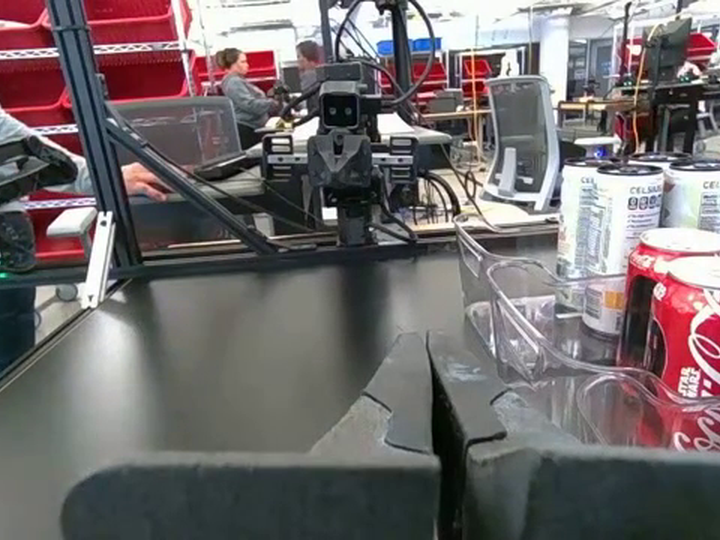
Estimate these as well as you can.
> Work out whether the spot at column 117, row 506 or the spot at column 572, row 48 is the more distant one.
spot at column 572, row 48
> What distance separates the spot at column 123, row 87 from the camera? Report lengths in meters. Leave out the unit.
2.41
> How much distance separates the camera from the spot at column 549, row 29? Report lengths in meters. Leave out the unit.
4.95
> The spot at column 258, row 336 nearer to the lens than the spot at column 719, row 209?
No.
